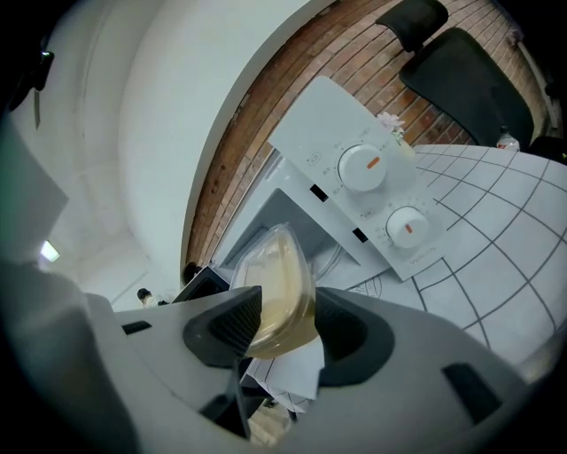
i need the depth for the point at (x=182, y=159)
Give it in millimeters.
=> 588 mm
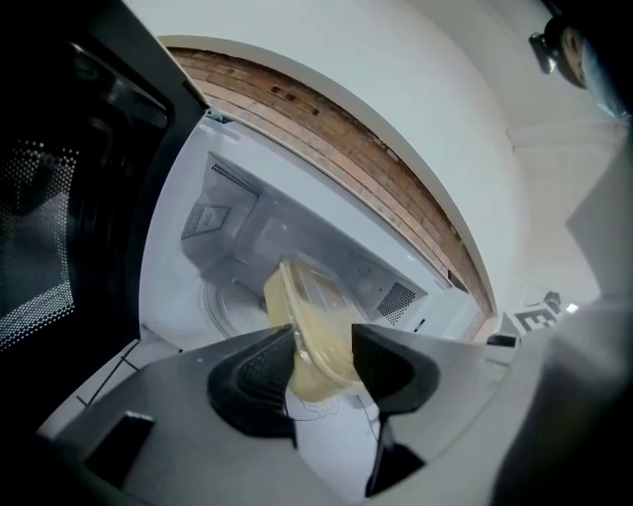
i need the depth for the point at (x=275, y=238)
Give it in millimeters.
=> 386 mm
